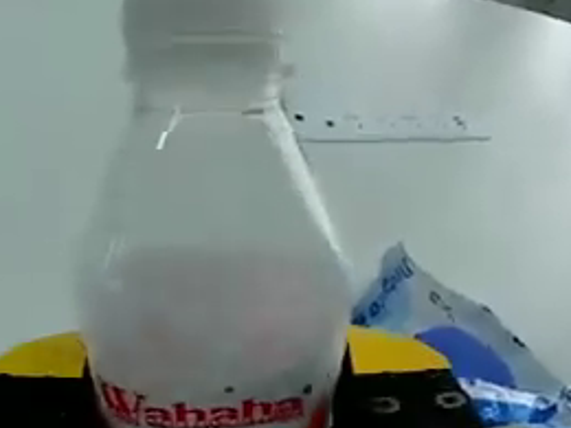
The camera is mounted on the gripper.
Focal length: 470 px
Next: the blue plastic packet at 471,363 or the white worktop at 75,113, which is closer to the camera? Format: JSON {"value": "blue plastic packet"}
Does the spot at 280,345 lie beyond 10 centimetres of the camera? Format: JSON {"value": false}
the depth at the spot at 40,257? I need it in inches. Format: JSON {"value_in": 11.3}
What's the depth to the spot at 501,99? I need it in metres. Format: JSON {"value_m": 0.649}
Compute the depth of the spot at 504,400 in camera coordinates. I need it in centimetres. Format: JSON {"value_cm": 27.5}
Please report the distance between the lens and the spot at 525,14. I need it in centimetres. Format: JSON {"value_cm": 113.8}
